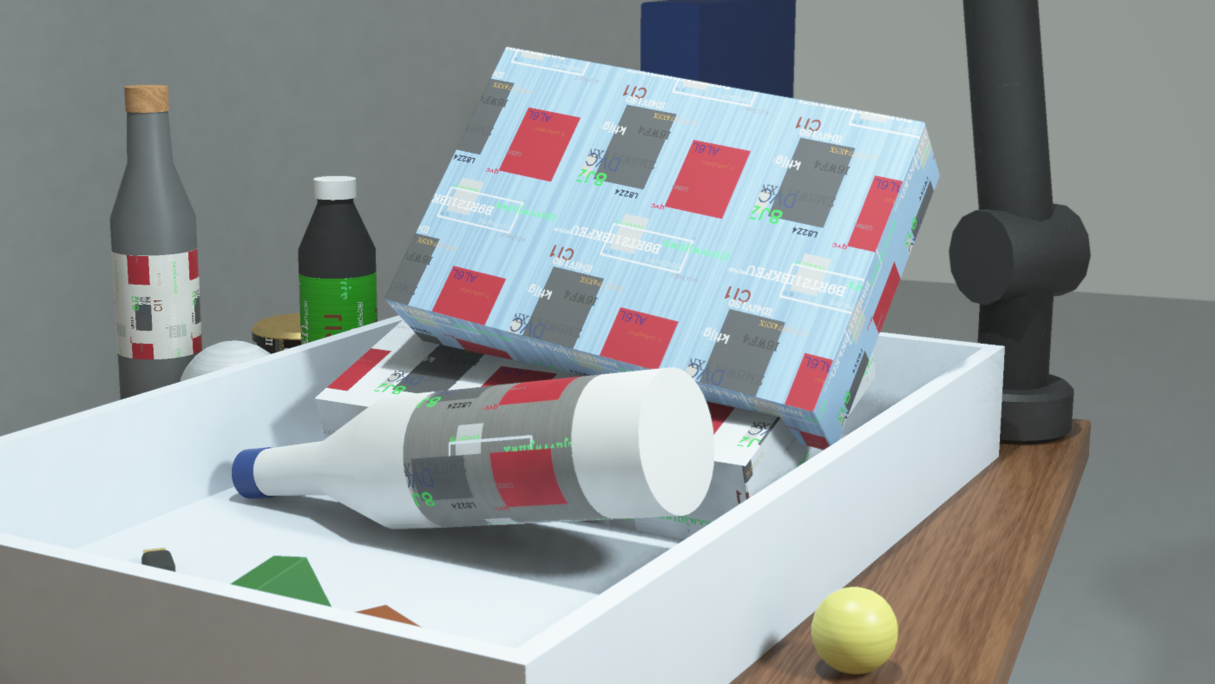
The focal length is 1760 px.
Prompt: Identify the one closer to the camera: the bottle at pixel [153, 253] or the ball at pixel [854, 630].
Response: The ball

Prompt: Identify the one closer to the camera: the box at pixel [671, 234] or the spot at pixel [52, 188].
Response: The box at pixel [671, 234]

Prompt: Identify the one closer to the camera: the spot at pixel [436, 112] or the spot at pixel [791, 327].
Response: The spot at pixel [791, 327]

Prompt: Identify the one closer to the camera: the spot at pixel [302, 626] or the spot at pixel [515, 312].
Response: The spot at pixel [302, 626]

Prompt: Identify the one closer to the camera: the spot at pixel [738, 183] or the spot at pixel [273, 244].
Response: The spot at pixel [738, 183]

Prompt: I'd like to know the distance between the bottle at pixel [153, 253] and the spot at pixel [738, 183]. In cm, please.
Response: 45.0 cm

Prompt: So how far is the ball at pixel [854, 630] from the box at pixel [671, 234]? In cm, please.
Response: 31.1 cm

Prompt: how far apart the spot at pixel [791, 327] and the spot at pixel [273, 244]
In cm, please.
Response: 326.6 cm

